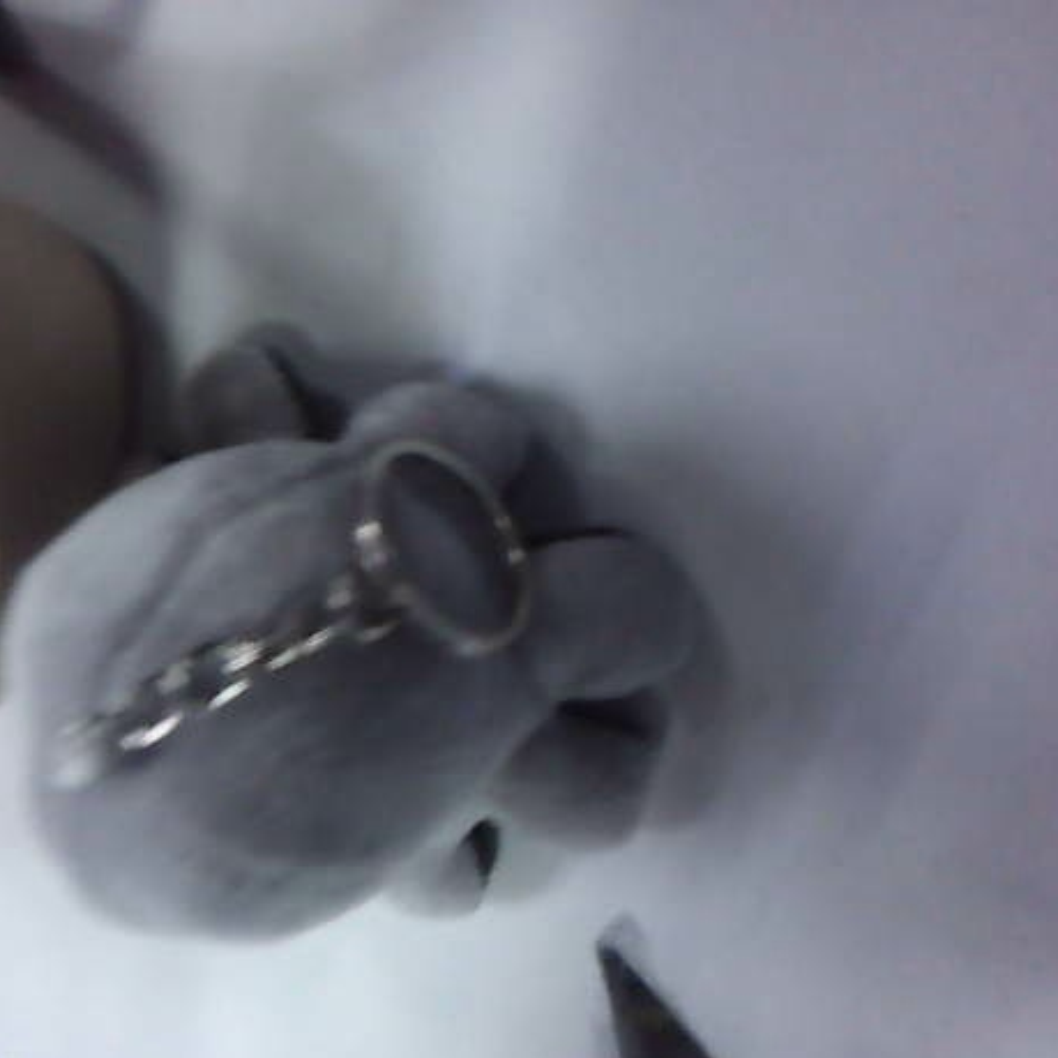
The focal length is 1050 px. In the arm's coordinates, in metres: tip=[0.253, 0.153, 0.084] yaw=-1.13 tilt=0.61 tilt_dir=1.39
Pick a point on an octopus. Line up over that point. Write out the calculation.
Octopus: at (298, 738)
Where the gripper would land: (352, 895)
Gap right in the image ≈ -0.004 m
Gap up in the image ≈ 0.017 m
Image right, in the arm's axes = (cos(yaw), sin(yaw)) = (cos(-1.13), sin(-1.13)) = (0.427, -0.904)
Image up, in the arm's axes = (-sin(yaw), cos(yaw)) = (0.904, 0.427)
Move = gap right · image right + gap up · image up = -0.004 · (0.427, -0.904) + 0.017 · (0.904, 0.427) = (0.014, 0.011) m
Target = tip + move = (0.253, 0.153) + (0.014, 0.011) = (0.267, 0.164) m
Length of the move = √(0.014² + 0.011²) = 0.018 m
Already lined up (within 0.02 m)? 0.018 < 0.02, so yes
